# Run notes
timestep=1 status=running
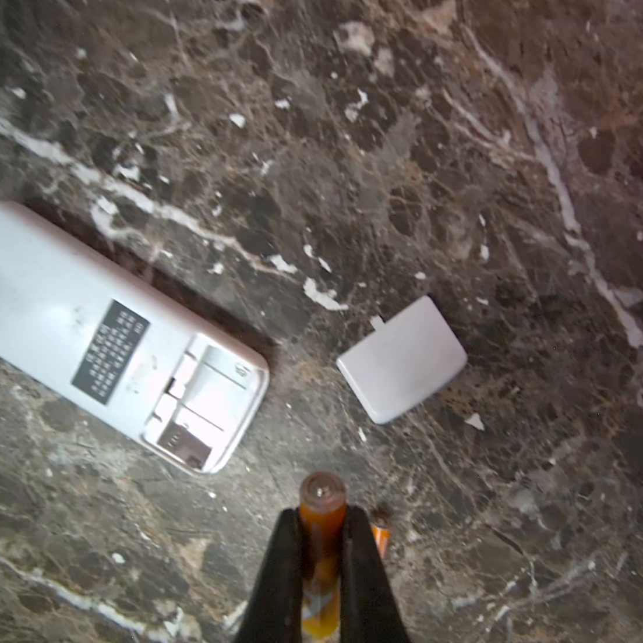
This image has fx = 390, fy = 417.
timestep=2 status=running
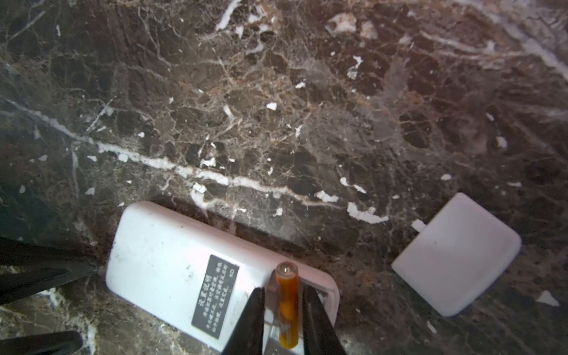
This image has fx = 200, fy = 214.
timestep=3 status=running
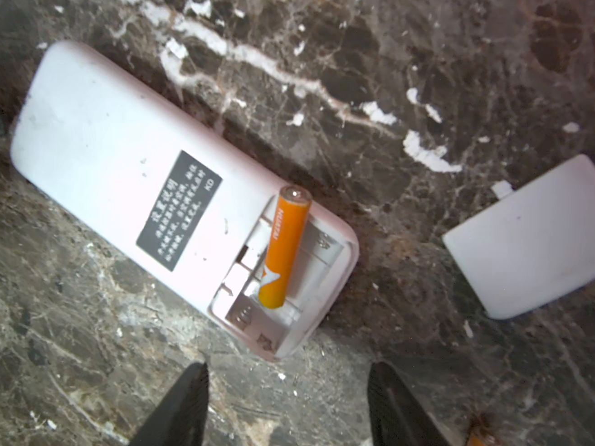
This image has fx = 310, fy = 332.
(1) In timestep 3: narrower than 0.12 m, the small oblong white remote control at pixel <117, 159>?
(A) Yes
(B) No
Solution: A
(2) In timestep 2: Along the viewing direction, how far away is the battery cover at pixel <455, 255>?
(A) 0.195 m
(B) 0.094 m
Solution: B
